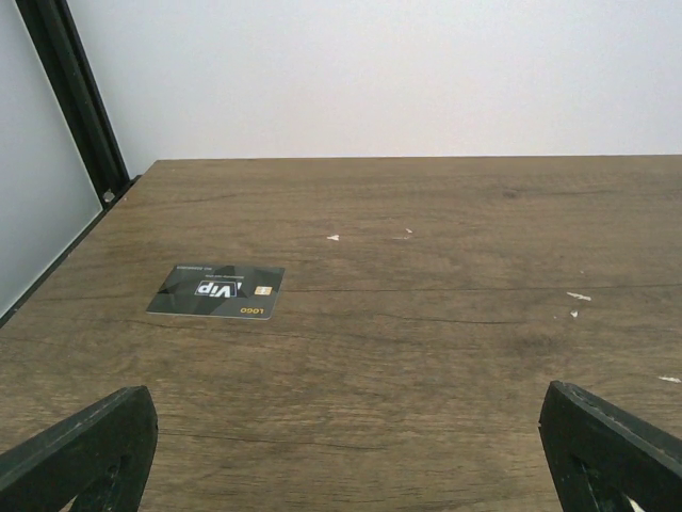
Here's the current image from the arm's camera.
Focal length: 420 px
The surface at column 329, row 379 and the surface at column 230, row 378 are 5.6 cm apart.
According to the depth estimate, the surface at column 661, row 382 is 22.5 cm from the camera.
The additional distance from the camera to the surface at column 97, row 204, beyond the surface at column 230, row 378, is 24.1 cm.
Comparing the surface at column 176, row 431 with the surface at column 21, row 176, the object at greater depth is the surface at column 21, row 176.
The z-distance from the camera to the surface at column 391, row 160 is 46.4 cm.
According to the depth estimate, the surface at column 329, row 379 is 23.2 cm from the camera.
